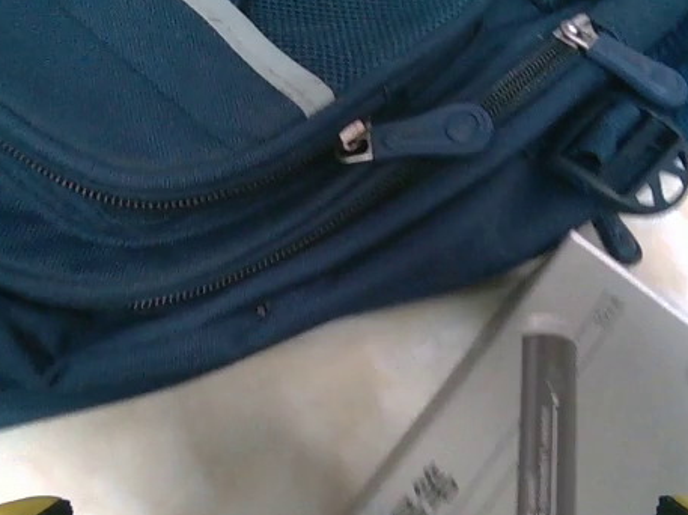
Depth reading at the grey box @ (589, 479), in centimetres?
13.1

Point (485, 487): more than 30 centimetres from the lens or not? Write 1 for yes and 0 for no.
0

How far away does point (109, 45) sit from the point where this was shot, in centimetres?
14.8

